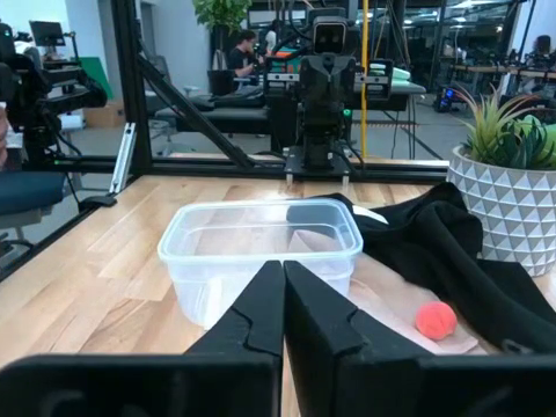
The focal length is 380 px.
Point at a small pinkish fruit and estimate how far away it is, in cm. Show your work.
Pixel: (434, 321)
Opposite edges: (418, 330), (452, 310)
Size in the image = √((452 - 418)² + (330 - 310)²) = 39 px
True size ≈ 3.4 cm
Distance = focal length × true size / size in the image = 380 × 3.4 / 39 = 33.1 cm
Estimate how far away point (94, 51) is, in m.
4.229
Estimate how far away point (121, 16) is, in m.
0.659
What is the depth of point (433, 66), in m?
4.028
